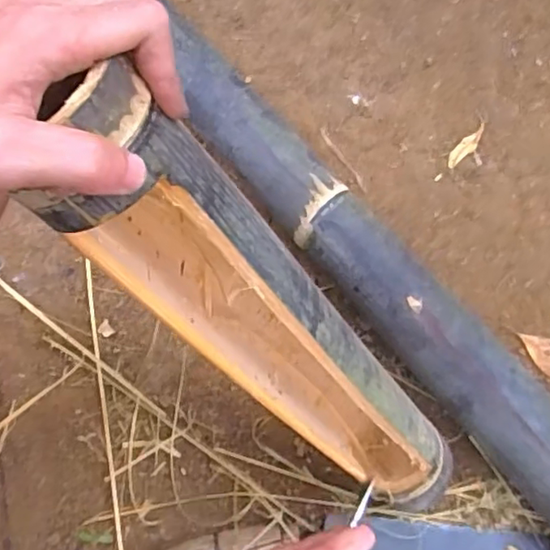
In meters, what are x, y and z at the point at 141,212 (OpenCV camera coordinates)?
(-0.076, -0.036, 0.335)

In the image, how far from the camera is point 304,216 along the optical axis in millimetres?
614

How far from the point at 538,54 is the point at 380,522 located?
57.9cm

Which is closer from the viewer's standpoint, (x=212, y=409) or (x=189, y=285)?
(x=189, y=285)

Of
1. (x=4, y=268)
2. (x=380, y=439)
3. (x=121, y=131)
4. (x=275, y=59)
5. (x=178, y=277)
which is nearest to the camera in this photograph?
(x=121, y=131)

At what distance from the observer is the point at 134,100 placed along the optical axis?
239mm

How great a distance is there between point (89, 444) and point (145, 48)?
47.5 centimetres

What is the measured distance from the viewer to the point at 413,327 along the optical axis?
58.7 centimetres

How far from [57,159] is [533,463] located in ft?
1.653

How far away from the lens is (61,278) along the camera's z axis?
660 mm

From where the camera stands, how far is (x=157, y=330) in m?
0.644

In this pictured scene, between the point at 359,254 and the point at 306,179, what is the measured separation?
9.4 cm

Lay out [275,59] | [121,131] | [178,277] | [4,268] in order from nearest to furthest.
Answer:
[121,131]
[178,277]
[4,268]
[275,59]

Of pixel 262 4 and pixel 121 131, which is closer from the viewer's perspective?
pixel 121 131

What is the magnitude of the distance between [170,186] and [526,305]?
1.729 feet

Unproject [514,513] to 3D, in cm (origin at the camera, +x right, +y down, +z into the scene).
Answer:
(22.1, 21.6, 61.0)

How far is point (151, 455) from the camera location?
0.610 metres

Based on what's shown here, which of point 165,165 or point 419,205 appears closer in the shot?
point 165,165

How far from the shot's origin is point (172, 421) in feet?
2.025

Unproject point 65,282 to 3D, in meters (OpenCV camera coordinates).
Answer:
(-0.231, 0.006, 0.658)

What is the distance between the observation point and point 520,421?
564mm

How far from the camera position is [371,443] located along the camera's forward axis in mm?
576

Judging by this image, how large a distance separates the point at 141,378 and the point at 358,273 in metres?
0.244
